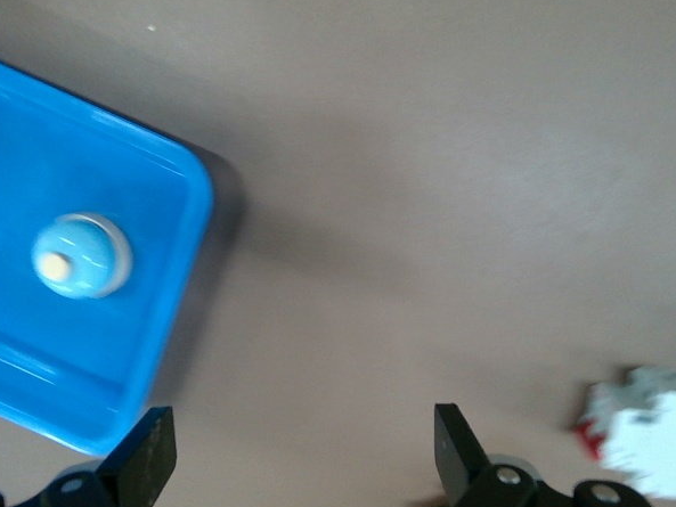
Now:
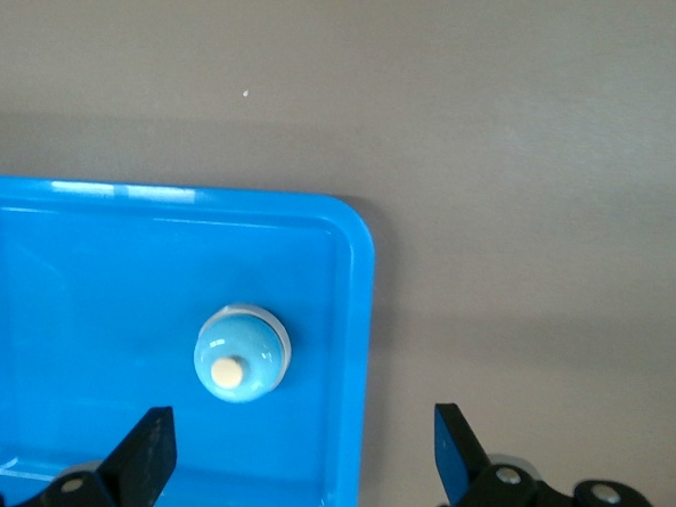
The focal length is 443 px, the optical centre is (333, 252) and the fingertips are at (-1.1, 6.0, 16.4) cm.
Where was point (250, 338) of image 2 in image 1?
[86, 244]
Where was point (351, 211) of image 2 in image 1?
[203, 171]
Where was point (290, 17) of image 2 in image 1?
out of view
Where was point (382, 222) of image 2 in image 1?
[233, 185]
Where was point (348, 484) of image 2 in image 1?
[139, 393]
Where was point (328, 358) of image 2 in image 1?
[155, 286]
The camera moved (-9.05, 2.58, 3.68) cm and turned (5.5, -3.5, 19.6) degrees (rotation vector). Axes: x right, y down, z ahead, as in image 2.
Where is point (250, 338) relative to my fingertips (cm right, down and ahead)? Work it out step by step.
Same point in image 1: (86, 244)
Lens distortion: small
With the camera's turn undone = (86, 244) rotated by (-5.5, 3.5, -19.6) degrees = (136, 363)
Parallax in x = 136 − 250 = -114 px
Pixels from centre = 136 − 333 = -197 px
Depth = (focal length × move right − pixels from centre × move ahead) ÷ parallax = (443 × (-9.05) − (-197) × 3.68) ÷ (-114) = (-4009.15 − (-724.96)) ÷ (-114) = -3284.19 ÷ (-114) = 28.8 cm
Right of the camera = (x − centre x) × depth ÷ focal length = (250 − 333) × 28.8 ÷ 443 = -5.4 cm
Down from the camera = (y − centre y) × depth ÷ focal length = (338 − 252) × 28.8 ÷ 443 = 5.6 cm
From the fingertips = (right, down, depth) − fingertips = (-5.4, 5.6, 28.8) − (-1.1, 6.0, 16.4) = (-4.3, -0.4, 12.4) cm
Between the fingers? no
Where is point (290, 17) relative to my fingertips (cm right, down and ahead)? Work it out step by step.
Same point in image 1: out of view, so can't triangulate
Depth ≈ 27.5 cm
Right of the camera = (x − centre x) × depth ÷ focal length = (290 − 333) × 27.5 ÷ 443 = -2.7 cm
Down from the camera = (y − centre y) × depth ÷ focal length = (17 − 252) × 27.5 ÷ 443 = -14.6 cm
From the fingertips = (right, down, depth) − fingertips = (-2.7, -14.6, 27.5) − (-1.1, 6.0, 16.4) = (-1.6, -20.6, 11.1) cm
Between the fingers? no
